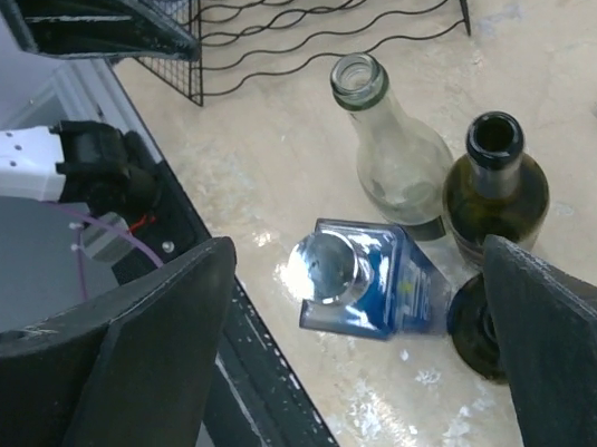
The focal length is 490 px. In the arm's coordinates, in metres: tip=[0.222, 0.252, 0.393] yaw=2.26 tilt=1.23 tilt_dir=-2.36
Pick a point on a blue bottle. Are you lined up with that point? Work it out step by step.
Blue bottle: at (378, 293)
Going straight down, the gripper lands at: (453, 355)
Offset right in the image ≈ -0.012 m
Offset up in the image ≈ 0.010 m
Image right, in the arm's axes = (cos(yaw), sin(yaw)) = (cos(2.26), sin(2.26)) = (-0.636, 0.772)
Image up, in the arm's axes = (-sin(yaw), cos(yaw)) = (-0.772, -0.636)
Move = offset right * image right + offset up * image up = -0.012 * (-0.636, 0.772) + 0.010 * (-0.772, -0.636) = (0.000, -0.016) m
Target = tip + move = (0.222, 0.252) + (0.000, -0.016) = (0.222, 0.236) m
Length of the move = sqrt(0.000^2 + (-0.016)^2) = 0.016 m
Lined up (within 0.02 m)? 0.016 < 0.02, so yes
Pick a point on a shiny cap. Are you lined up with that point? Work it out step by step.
Shiny cap: at (321, 260)
Going straight down, the gripper lands at: (453, 355)
Offset right in the image ≈ -0.033 m
Offset up in the image ≈ 0.022 m
Image right, in the arm's axes = (cos(yaw), sin(yaw)) = (cos(2.26), sin(2.26)) = (-0.636, 0.772)
Image up, in the arm's axes = (-sin(yaw), cos(yaw)) = (-0.772, -0.636)
Move = offset right * image right + offset up * image up = -0.033 * (-0.636, 0.772) + 0.022 * (-0.772, -0.636) = (0.004, -0.039) m
Target = tip + move = (0.222, 0.252) + (0.004, -0.039) = (0.226, 0.213) m
Length of the move = sqrt(0.004^2 + (-0.039)^2) = 0.039 m
Lined up (within 0.02 m)? 0.039 >= 0.02, so no
